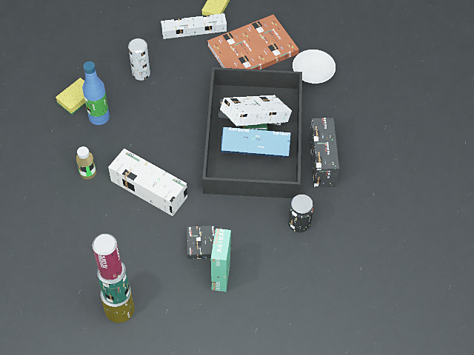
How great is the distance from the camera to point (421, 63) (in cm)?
266.4

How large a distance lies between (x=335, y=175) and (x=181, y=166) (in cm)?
42.7

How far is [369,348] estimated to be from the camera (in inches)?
86.15

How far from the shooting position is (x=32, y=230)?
7.704ft

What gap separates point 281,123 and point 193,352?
2.308 feet

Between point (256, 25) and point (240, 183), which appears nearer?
point (240, 183)

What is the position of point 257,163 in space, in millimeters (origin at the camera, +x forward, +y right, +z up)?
(2466, 57, 40)

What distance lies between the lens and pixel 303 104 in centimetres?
257.8

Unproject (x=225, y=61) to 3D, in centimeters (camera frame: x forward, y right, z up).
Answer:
(263.2, -3.4, 34.7)

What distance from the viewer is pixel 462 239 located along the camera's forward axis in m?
2.35

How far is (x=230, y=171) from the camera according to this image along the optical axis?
2.45 meters

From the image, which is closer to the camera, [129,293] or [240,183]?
[129,293]

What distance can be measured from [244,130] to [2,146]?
68.7 centimetres

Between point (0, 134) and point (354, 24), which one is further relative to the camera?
point (354, 24)

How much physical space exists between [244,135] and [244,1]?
601mm

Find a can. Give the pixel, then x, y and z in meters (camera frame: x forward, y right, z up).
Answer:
(139, 59), at (2.530, -0.278, 0.337)

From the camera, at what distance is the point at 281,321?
7.293ft

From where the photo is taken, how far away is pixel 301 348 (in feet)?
7.17
